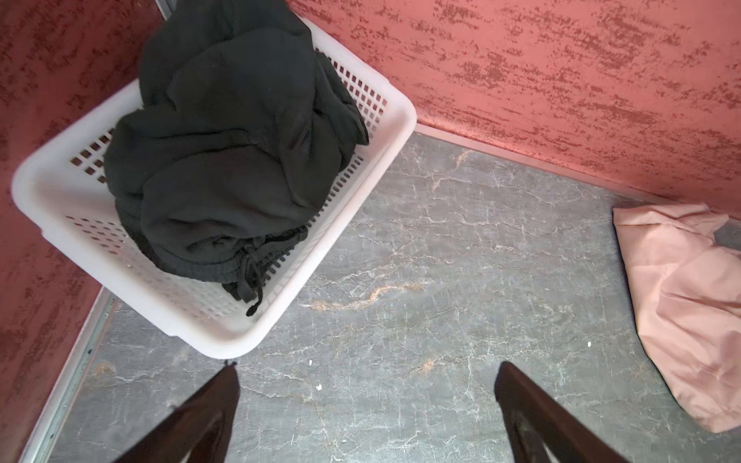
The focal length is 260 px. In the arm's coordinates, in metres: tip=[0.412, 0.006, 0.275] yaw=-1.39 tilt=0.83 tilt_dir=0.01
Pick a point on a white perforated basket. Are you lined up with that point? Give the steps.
White perforated basket: at (60, 191)
Going straight down, the gripper lands at: (327, 344)
Offset right in the picture ≈ -0.267 m
Offset up in the picture ≈ 0.135 m
Picture right, in the arm's axes = (cos(yaw), sin(yaw)) = (cos(-1.39), sin(-1.39)) = (0.180, -0.984)
Picture up, in the arm's axes = (-sin(yaw), cos(yaw)) = (0.984, 0.180)
Move = offset right · picture right + offset up · picture up = -0.267 · (0.180, -0.984) + 0.135 · (0.984, 0.180) = (0.085, 0.287) m
Goal = tip + move = (0.412, 0.006) + (0.085, 0.287) = (0.497, 0.293) m
Length of the move = √(0.085² + 0.287²) = 0.299 m
Lined up (within 0.02 m)? 0.299 ≥ 0.02, so no
